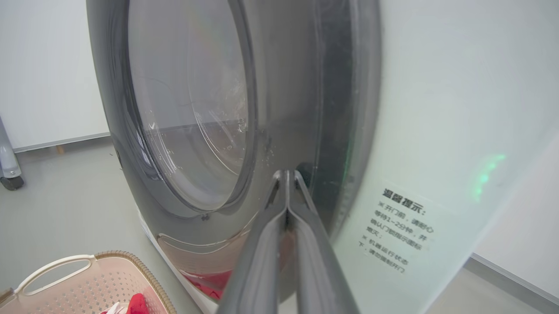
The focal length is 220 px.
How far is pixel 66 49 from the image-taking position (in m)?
0.799

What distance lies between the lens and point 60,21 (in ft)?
2.449

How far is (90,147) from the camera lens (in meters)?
0.908

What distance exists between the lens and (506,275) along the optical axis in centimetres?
59.7

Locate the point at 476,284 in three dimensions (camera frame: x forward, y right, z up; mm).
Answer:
(644, 636, -412)

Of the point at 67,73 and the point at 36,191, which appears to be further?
the point at 67,73

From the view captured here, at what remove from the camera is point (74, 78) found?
0.861 meters

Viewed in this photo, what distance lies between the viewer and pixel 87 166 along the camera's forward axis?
793mm

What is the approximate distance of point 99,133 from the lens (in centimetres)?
101.5

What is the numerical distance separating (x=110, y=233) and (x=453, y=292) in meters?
0.995

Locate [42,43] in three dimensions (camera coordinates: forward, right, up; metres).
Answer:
(0.737, -0.861, 0.413)

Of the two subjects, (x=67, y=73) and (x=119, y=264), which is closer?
(x=119, y=264)

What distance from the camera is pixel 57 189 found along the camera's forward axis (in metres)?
0.665

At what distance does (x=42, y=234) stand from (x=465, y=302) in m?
1.175

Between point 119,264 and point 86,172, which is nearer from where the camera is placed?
point 119,264

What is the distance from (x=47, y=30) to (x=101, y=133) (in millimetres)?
454

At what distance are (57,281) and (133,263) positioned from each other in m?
0.144

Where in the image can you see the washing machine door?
(187, 131)
